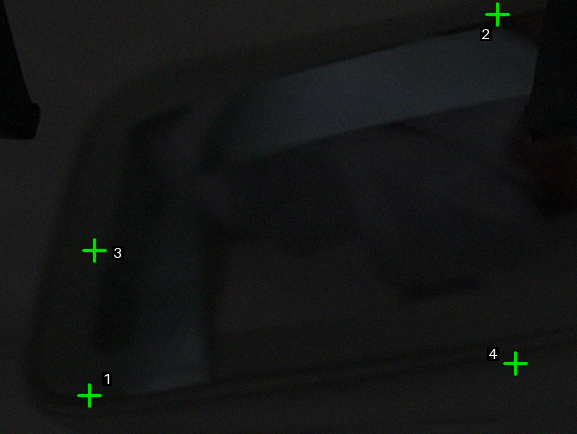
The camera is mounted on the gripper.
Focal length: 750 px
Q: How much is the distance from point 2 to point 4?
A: I'd say 0.14 meters.
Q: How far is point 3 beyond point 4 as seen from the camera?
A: The gap is 0.08 meters.
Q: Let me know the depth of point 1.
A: The camera is 0.23 meters from point 1.
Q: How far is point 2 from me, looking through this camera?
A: Roughly 0.27 meters from the viewpoint.
